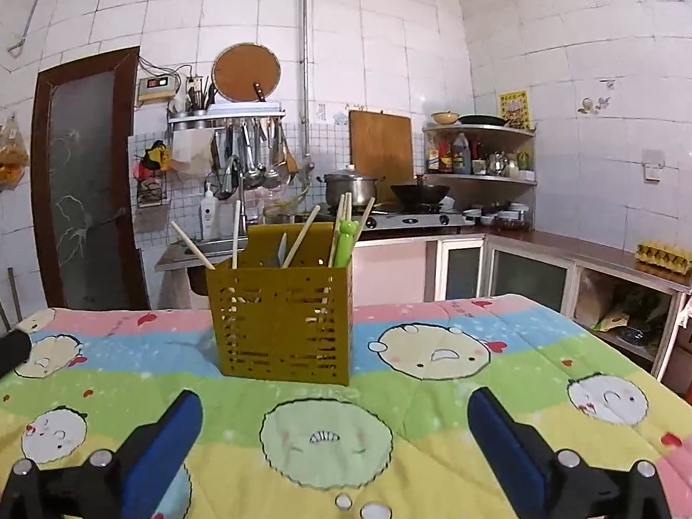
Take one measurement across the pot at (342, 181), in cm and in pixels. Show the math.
Real span ~ 24.8 cm
Edges: (325, 197), (375, 178)
Span in pixels = sqrt((375 - 325)**2 + (197 - 178)**2) = 53 px
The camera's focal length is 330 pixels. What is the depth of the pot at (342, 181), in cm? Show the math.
Depth = focal length * real span / span in pixels = 330 * 24.8 / 53 = 154.4 cm
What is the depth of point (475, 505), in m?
0.176
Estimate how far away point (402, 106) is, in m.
1.800
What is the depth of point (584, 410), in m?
0.231
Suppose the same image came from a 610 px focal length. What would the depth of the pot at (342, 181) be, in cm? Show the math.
Depth = focal length * real span / span in pixels = 610 * 24.8 / 53 = 285.4 cm
